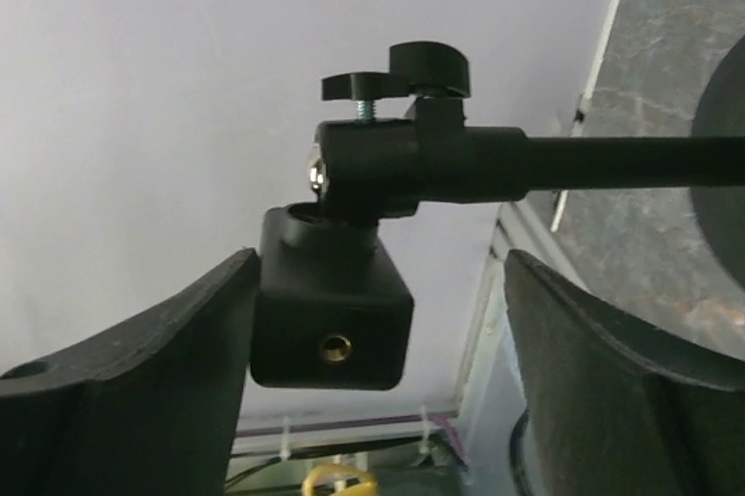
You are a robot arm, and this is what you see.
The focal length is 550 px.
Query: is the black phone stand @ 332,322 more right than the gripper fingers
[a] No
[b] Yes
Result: a
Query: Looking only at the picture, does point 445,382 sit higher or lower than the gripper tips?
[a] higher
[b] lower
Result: b
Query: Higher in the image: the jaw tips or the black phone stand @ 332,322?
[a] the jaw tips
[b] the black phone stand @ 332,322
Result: a
